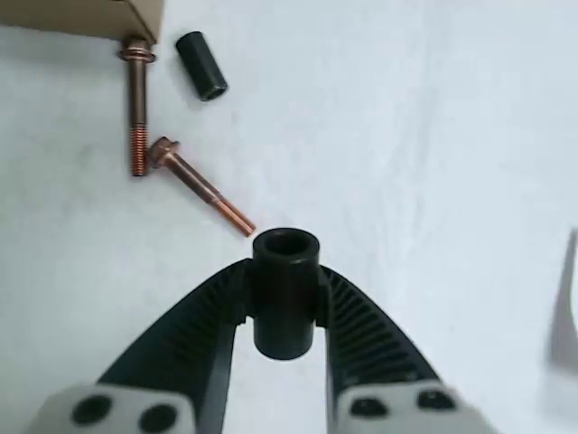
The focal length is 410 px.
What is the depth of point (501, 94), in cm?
24.5
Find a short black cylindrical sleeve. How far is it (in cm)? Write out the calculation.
Position in the image: (202, 78)
Opposite edges: (187, 72), (215, 59)
Size in the image = √((215 − 187)² + (72 − 59)²) = 31 px
True size ≈ 1.8 cm
Depth = focal length × true size / size in the image = 410 × 1.8 / 31 = 23.8 cm
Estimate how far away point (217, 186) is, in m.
0.24
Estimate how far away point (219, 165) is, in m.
0.24
